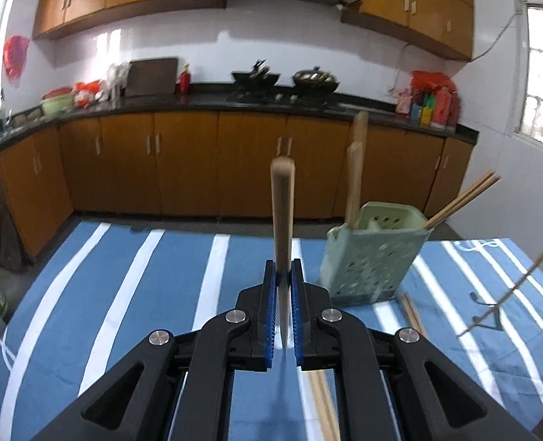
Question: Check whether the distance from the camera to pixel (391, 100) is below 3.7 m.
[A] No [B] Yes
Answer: B

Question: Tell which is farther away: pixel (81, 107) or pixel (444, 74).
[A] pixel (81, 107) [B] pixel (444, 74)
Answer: B

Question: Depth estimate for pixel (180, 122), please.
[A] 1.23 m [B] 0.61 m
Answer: A

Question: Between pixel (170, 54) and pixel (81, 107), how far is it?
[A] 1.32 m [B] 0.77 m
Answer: B

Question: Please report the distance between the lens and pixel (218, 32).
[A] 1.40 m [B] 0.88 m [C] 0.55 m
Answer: A

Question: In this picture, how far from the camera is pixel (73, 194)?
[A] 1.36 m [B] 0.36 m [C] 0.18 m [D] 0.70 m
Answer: A

